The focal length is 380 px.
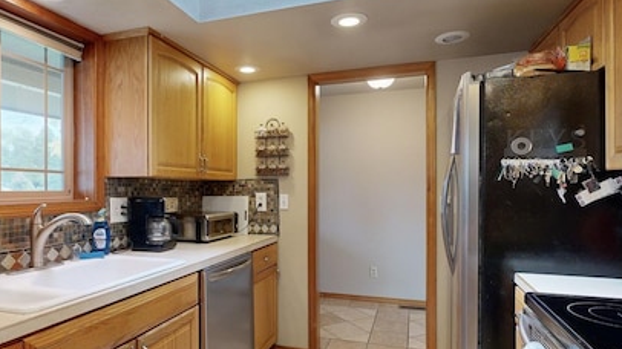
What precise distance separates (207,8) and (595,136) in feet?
5.77

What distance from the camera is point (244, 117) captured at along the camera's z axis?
2937mm

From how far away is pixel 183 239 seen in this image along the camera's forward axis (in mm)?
2423

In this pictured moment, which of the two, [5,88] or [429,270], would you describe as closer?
[5,88]

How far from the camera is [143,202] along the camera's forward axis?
2.13 meters

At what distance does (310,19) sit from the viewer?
1887 mm

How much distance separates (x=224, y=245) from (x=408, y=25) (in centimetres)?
159

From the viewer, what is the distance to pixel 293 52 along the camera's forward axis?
2.35 m

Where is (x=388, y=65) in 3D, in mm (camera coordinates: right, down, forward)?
(506, -733, 2659)

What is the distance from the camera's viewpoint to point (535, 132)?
158 cm

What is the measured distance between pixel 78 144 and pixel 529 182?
217cm

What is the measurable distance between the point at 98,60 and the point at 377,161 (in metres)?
2.73

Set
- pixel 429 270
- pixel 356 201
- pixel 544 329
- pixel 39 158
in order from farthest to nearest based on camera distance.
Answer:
pixel 356 201
pixel 429 270
pixel 39 158
pixel 544 329

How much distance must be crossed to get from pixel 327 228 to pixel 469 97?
267cm

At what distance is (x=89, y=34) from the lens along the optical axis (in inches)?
76.6

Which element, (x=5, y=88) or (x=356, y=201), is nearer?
(x=5, y=88)

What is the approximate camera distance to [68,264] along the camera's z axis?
1701 millimetres

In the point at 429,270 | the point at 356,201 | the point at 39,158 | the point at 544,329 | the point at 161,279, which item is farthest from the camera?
the point at 356,201

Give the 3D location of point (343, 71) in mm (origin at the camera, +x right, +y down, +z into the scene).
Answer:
(216, -720, 2739)

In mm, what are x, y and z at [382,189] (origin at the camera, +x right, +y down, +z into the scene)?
(706, 158, 3968)

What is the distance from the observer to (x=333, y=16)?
186 cm

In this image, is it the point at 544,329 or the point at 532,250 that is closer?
the point at 544,329

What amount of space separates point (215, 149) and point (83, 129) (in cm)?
85
